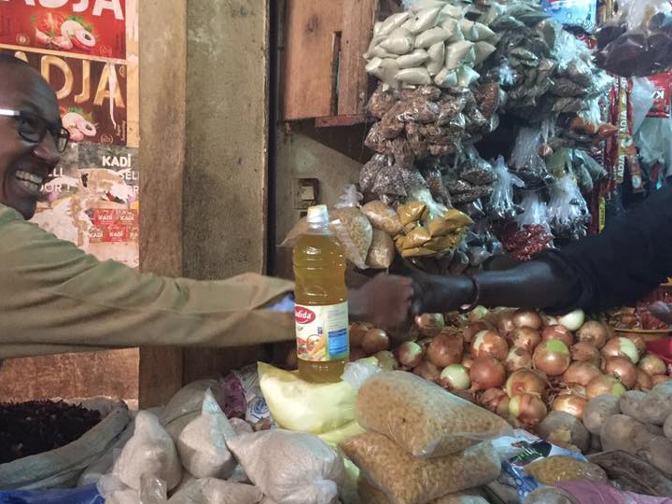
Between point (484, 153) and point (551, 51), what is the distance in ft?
2.13

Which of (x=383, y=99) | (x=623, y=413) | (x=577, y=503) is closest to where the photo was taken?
(x=577, y=503)

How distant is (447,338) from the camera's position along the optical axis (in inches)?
123

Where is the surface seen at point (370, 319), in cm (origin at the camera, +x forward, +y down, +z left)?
(194, 20, -10)

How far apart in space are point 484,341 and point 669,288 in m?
0.98

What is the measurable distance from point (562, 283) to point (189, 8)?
223 cm

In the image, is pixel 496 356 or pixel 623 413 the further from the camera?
pixel 496 356

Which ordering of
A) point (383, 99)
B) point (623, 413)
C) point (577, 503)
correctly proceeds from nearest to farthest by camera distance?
point (577, 503) → point (623, 413) → point (383, 99)

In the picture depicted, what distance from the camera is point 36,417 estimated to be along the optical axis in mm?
2730

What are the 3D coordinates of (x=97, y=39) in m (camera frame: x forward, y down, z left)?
(3.08, -1.04, 1.16)

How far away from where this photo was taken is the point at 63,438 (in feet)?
8.57

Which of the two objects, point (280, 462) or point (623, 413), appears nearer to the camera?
point (280, 462)

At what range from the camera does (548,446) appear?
88.8 inches

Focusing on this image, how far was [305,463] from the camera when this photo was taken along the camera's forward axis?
138 centimetres

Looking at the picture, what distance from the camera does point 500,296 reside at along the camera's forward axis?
3.11 m

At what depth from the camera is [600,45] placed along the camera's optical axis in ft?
12.4

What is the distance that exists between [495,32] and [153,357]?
7.41ft

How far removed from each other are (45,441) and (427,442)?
184 cm

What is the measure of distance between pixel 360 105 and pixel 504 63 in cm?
73

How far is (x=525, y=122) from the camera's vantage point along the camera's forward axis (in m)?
3.44

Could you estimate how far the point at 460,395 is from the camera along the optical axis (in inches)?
111

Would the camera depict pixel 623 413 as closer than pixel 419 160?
Yes

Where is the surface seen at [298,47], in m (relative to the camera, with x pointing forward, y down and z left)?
(3.25, -1.03, 0.19)
